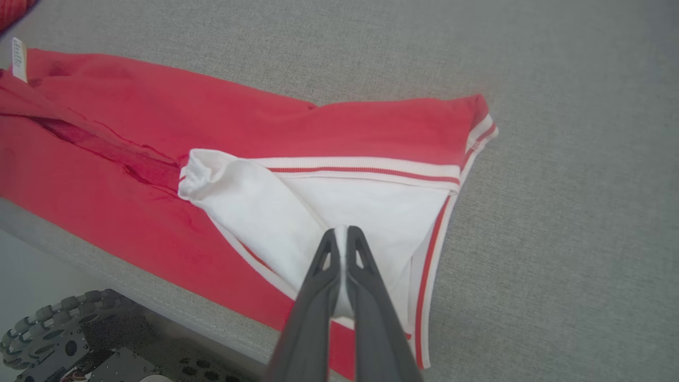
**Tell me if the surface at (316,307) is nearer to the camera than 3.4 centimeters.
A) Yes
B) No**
B)

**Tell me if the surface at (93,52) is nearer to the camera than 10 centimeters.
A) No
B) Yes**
A)

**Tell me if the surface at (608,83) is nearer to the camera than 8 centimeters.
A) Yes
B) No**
B)

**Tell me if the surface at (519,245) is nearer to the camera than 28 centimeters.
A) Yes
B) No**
A)

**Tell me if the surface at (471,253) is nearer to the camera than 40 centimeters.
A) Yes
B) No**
A)

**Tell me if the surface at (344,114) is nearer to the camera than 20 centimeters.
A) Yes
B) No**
A)

